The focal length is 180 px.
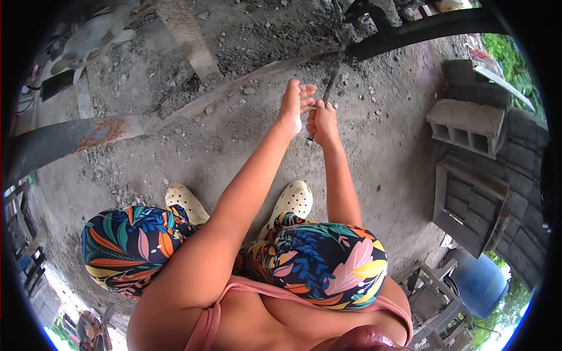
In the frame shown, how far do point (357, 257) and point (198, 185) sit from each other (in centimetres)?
49.2

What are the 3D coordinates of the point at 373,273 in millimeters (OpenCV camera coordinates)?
(109, 103, 171)

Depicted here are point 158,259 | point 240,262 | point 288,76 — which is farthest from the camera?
point 288,76

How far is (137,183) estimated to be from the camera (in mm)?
493

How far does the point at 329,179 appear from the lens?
0.402 meters

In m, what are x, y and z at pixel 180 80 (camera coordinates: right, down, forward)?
(-0.303, -0.321, 0.420)

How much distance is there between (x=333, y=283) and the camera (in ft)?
0.582

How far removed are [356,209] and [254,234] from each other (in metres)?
0.348

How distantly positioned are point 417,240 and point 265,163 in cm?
111.7

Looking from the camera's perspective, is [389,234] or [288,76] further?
[389,234]

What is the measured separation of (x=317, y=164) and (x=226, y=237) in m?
0.384

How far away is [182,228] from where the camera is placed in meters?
0.279

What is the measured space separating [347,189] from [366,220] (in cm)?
38.9

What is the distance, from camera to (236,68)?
40.1cm

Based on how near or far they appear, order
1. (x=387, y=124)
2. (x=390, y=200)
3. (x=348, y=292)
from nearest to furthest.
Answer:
(x=348, y=292) < (x=387, y=124) < (x=390, y=200)

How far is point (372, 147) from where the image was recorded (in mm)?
580

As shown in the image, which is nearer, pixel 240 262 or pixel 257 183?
pixel 257 183

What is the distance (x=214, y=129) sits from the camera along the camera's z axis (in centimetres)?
49.2

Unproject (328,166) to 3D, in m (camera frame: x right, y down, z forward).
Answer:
(0.111, -0.044, 0.402)

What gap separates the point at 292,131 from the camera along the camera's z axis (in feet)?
1.096

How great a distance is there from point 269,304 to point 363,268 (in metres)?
0.142

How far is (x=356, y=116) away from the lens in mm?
538

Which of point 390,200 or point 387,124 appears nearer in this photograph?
point 387,124
